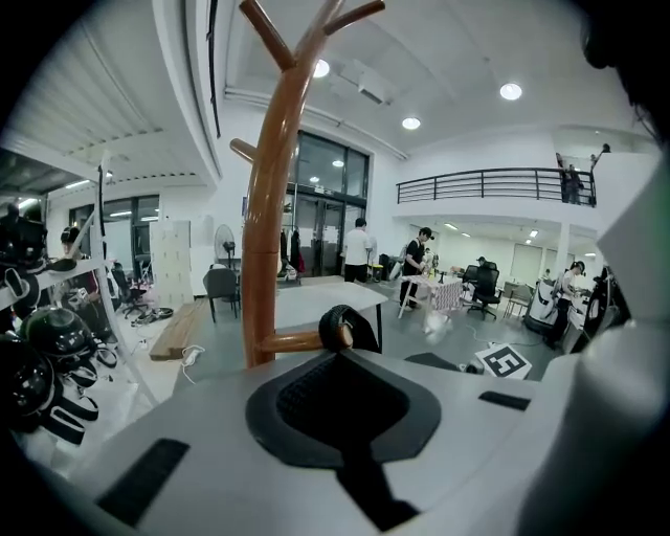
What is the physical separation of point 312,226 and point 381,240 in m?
2.723

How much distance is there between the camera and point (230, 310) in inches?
94.84

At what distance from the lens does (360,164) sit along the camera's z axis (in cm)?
510.4

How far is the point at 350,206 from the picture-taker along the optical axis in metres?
5.186

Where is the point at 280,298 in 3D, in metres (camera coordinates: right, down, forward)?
(-0.474, 0.247, 1.326)

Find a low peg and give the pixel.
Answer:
[299, 341]

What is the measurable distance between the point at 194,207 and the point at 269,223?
171.55 inches

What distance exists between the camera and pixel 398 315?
2727 millimetres

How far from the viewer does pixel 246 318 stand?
0.413ft

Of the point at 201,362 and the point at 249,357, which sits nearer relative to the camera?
the point at 249,357

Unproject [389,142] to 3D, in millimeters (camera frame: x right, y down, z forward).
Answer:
(2007, -4642, 4647)

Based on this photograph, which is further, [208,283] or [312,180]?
[312,180]

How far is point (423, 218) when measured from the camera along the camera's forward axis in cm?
526.1

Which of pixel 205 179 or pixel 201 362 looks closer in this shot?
pixel 201 362

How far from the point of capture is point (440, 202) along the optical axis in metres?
4.328

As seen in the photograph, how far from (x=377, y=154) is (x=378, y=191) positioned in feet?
4.618

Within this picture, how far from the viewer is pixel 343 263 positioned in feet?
17.131

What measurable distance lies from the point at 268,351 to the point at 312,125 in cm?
560.1
